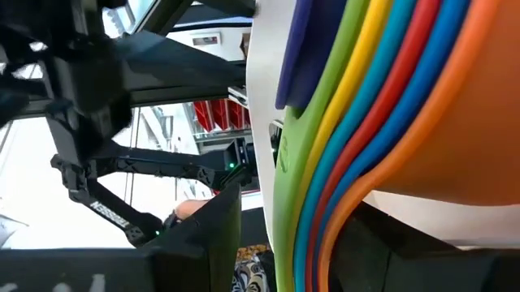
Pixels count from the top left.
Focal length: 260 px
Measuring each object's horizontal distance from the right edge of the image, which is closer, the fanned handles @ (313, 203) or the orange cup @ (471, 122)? the orange cup
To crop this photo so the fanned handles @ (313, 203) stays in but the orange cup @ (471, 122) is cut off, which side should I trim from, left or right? right
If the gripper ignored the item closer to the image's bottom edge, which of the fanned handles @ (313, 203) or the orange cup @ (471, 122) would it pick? the orange cup
